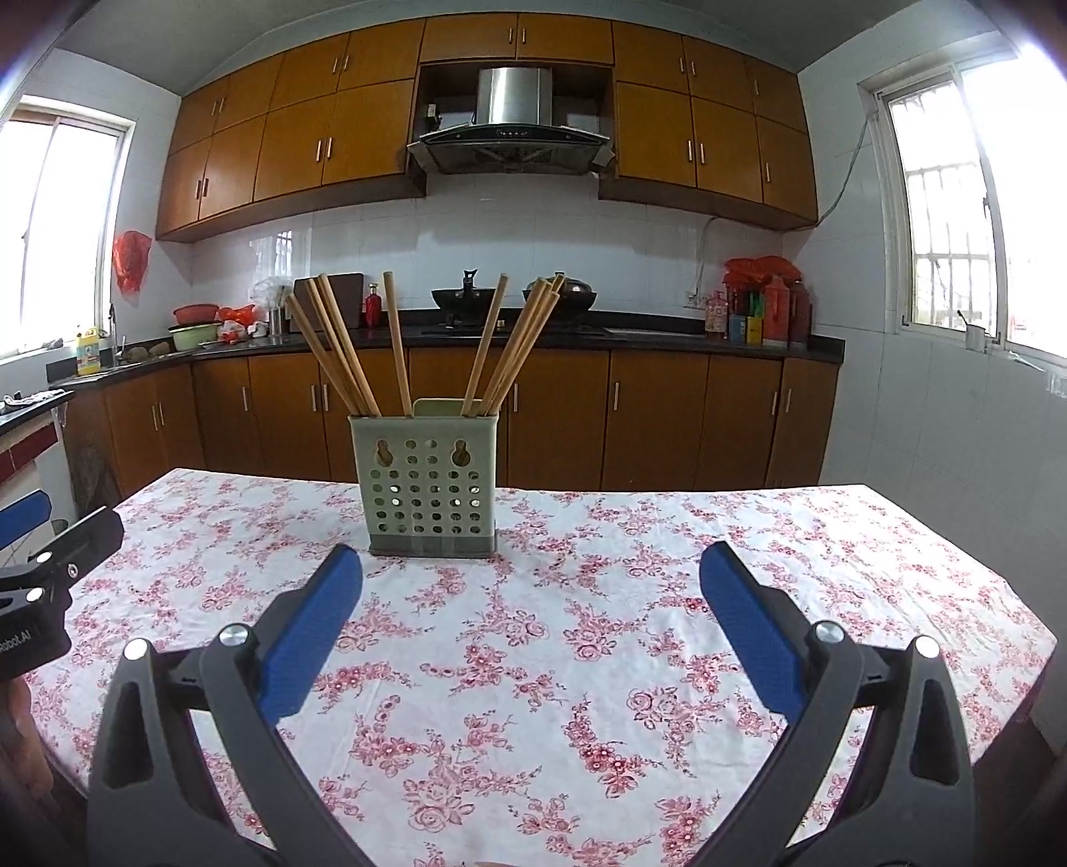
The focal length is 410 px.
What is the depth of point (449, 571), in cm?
35.5
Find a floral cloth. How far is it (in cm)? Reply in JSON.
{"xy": [553, 699], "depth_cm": 22.2}
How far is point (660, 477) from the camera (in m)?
1.636
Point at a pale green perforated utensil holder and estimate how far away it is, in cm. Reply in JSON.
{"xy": [427, 471], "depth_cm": 35.0}
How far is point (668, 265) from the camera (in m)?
1.913
